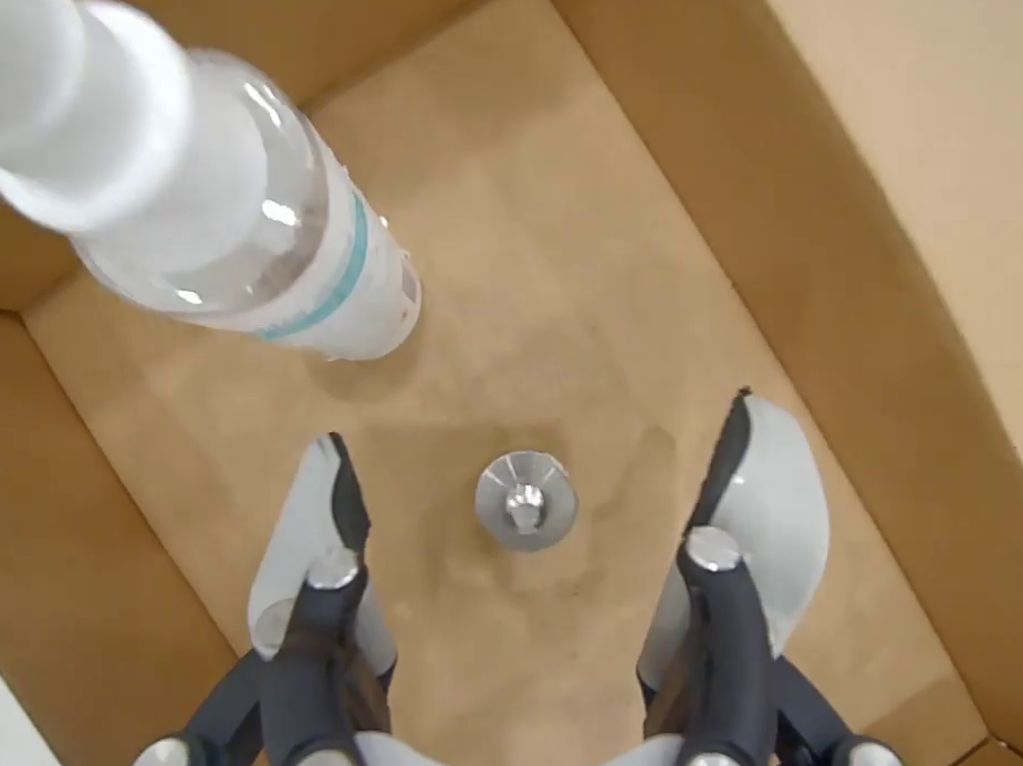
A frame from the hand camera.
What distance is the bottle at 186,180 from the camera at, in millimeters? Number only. 61
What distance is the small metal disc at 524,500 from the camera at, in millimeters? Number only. 124
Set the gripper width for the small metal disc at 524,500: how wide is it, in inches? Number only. 1
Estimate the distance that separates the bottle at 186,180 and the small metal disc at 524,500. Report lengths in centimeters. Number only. 9
